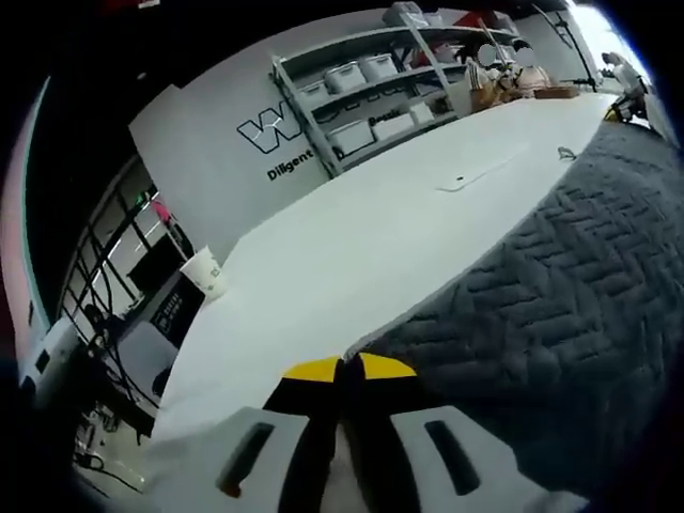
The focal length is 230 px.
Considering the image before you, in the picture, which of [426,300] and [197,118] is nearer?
[426,300]

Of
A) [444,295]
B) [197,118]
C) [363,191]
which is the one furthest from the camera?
[197,118]

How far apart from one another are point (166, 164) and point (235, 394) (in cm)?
265.9

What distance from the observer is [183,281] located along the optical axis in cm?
187.9

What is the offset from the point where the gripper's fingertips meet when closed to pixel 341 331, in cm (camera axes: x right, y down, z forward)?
(-0.1, 0.3, 3.1)

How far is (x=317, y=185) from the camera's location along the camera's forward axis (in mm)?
2392

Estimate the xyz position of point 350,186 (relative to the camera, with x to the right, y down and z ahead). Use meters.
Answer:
(0.009, -0.173, 0.545)

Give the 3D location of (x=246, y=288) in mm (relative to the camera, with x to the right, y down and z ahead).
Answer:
(-156, 50, 326)

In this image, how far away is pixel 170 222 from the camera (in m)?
1.757

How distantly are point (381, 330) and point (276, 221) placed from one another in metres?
0.596

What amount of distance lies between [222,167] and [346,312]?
2468mm

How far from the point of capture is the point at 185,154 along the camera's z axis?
178.1 cm

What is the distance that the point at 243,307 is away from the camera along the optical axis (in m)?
0.272

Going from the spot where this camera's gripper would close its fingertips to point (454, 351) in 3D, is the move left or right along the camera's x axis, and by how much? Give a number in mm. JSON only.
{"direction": "right", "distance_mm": 56}

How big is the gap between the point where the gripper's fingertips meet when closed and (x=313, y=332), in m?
0.050

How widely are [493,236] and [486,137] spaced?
39.8 centimetres

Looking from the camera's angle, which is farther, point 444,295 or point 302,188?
point 302,188

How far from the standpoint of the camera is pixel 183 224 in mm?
1962

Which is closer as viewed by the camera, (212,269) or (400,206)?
(400,206)

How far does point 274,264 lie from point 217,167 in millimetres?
2279

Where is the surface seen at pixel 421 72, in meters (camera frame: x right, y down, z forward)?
(0.745, -1.821, 1.593)

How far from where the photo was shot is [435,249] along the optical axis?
0.178m

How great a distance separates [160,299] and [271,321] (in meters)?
2.007

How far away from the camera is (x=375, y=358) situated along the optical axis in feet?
0.310

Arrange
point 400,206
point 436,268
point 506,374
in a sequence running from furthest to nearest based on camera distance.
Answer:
point 400,206, point 436,268, point 506,374

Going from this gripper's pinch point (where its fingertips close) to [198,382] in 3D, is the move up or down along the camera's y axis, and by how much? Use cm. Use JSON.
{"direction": "down", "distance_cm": 8.5}

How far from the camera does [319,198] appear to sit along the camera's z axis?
0.616 meters
